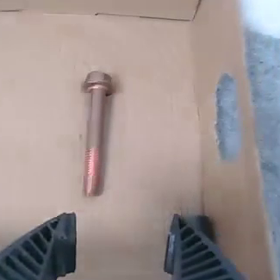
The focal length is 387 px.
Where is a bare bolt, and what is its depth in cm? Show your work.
Pixel: (96, 133)
Opposite edges: (98, 72), (98, 194)
Apparent size = 194 - 72 = 122 px
Real size ~ 7.2 cm
Distance = focal length * real size / apparent size = 387 * 7.2 / 122 = 22.8 cm
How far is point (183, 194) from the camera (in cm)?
22.2
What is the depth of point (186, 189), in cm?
22.3
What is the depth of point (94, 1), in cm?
24.6
